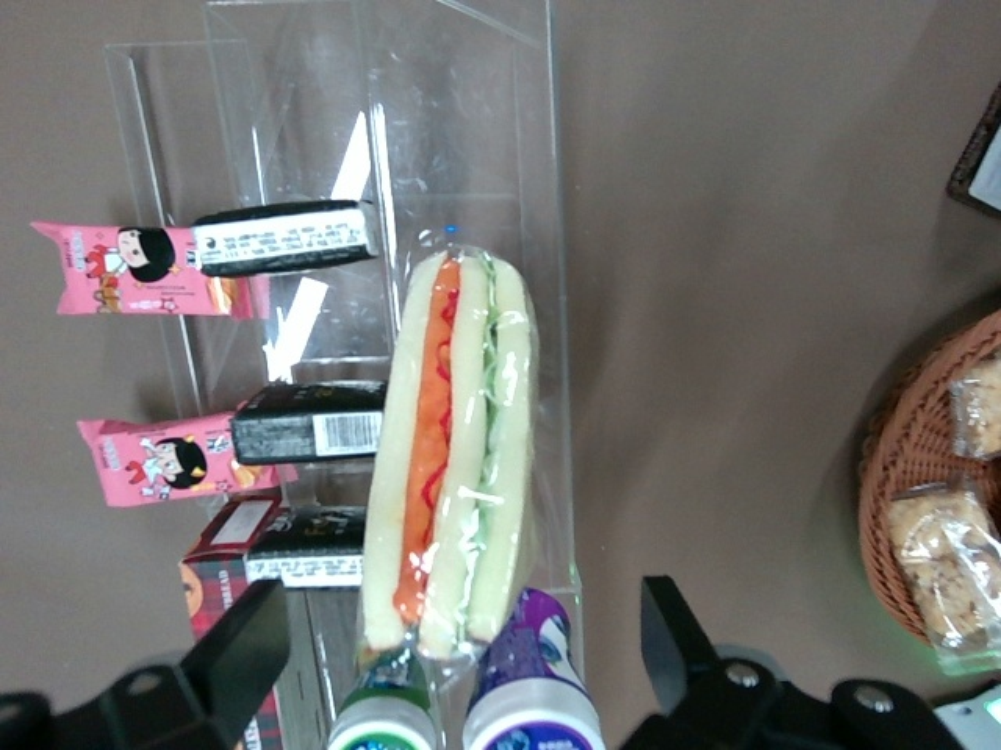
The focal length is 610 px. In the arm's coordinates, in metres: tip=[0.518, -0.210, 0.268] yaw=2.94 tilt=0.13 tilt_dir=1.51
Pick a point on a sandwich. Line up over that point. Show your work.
Sandwich: pixel (449, 539)
Spot straight below the gripper: (475, 507)
Offset right in the picture ~ -0.009 m
Offset up in the picture ~ -0.008 m
Picture right, in the arm's axes = (cos(yaw), sin(yaw)) = (cos(2.94), sin(2.94)) = (-0.980, 0.200)
Picture up, in the arm's axes = (-sin(yaw), cos(yaw)) = (-0.200, -0.980)
Move = offset right * picture right + offset up * picture up = -0.009 * (-0.980, 0.200) + (-0.008) * (-0.200, -0.980) = (0.010, 0.006) m
Target = tip + move = (0.518, -0.210) + (0.010, 0.006) = (0.528, -0.204) m
Length of the move = sqrt(0.010**2 + 0.006**2) = 0.012 m
Lined up to begin with (within 0.02 m)? 0.012 < 0.02, so yes
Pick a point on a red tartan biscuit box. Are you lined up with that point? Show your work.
Red tartan biscuit box: pixel (213, 574)
Spot straight below the gripper: (475, 507)
Offset right in the picture ~ -0.153 m
Offset up in the picture ~ -0.097 m
Picture right, in the arm's axes = (cos(yaw), sin(yaw)) = (cos(2.94), sin(2.94)) = (-0.980, 0.200)
Picture up, in the arm's axes = (-sin(yaw), cos(yaw)) = (-0.200, -0.980)
Move = offset right * picture right + offset up * picture up = -0.153 * (-0.980, 0.200) + (-0.097) * (-0.200, -0.980) = (0.169, 0.064) m
Target = tip + move = (0.518, -0.210) + (0.169, 0.064) = (0.687, -0.146) m
Length of the move = sqrt(0.169**2 + 0.064**2) = 0.181 m
Lined up (within 0.02 m)? 0.181 >= 0.02, so no
